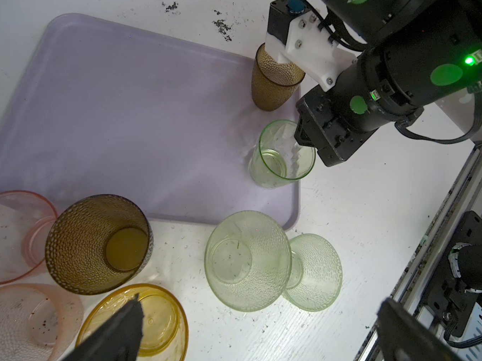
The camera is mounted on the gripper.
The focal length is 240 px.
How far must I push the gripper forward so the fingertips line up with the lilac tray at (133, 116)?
roughly 277 mm
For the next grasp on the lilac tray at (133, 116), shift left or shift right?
left
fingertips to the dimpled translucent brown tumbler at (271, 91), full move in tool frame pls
21 mm to the right / 32 mm up / 287 mm forward
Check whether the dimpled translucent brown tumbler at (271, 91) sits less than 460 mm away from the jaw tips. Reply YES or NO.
YES
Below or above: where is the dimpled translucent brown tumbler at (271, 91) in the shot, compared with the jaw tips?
above
